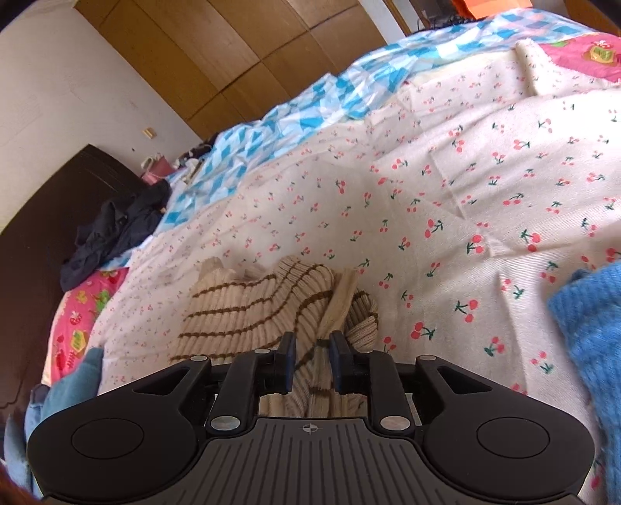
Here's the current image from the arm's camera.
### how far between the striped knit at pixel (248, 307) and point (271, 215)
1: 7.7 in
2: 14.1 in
1: 7.7 in

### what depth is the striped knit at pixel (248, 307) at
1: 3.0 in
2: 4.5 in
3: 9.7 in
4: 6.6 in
3: 9.7 in

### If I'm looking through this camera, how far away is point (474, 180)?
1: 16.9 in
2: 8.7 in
2: 8.7 in

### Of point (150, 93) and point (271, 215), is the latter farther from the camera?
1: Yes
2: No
2: No

